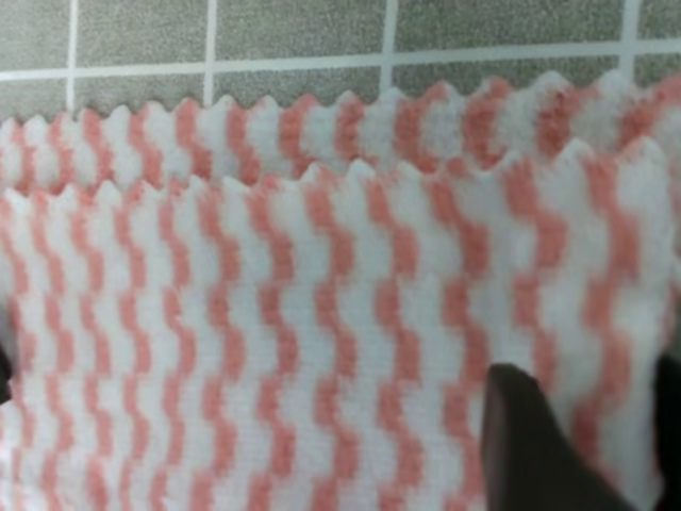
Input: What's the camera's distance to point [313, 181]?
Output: It's roughly 5.8 inches from the lens.
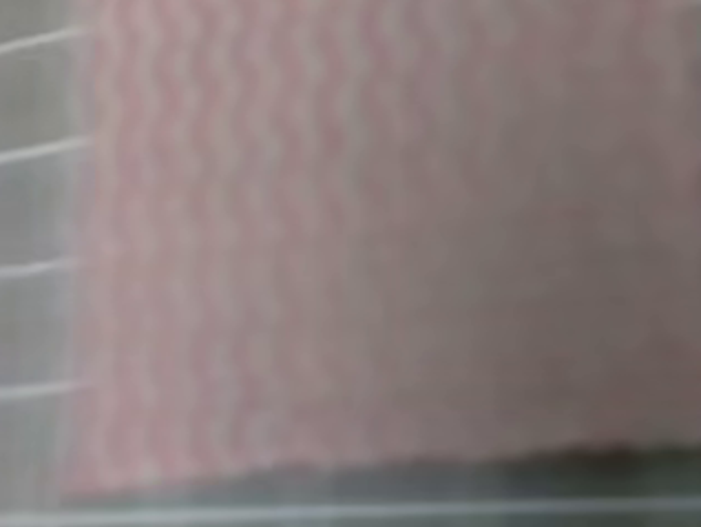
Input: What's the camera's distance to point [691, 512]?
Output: It's roughly 10.8 inches from the lens.
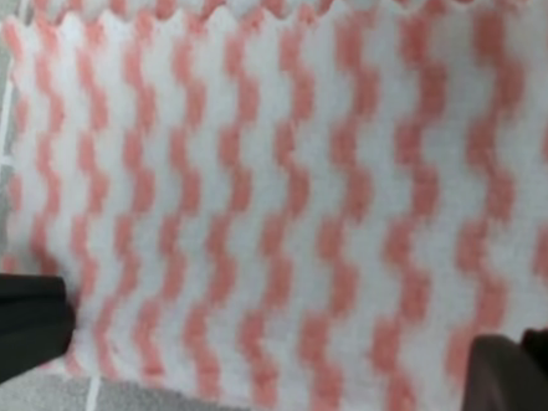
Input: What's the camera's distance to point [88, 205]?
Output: It's roughly 8.0 inches from the lens.
